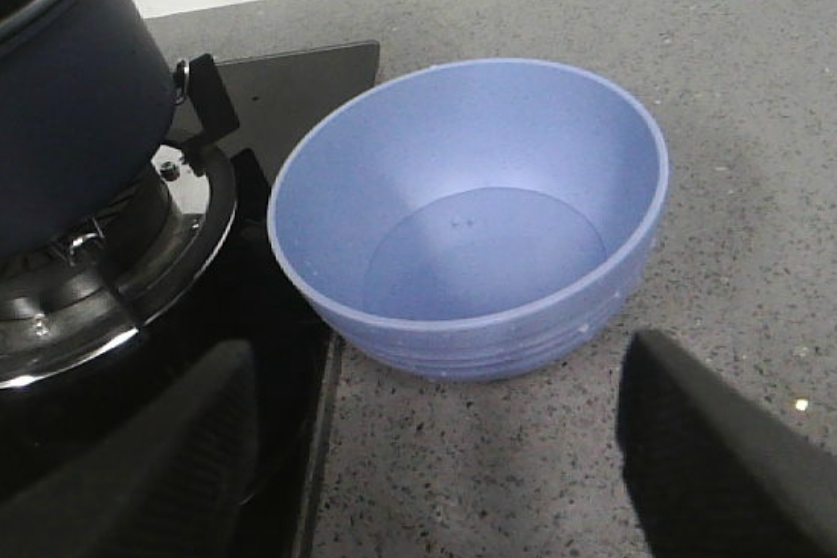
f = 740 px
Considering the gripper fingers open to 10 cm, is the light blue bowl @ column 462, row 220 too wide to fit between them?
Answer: yes
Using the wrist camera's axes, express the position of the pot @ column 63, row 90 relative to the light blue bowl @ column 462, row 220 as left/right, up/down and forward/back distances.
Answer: left by 15.0 cm, then up by 5.1 cm, then back by 6.6 cm
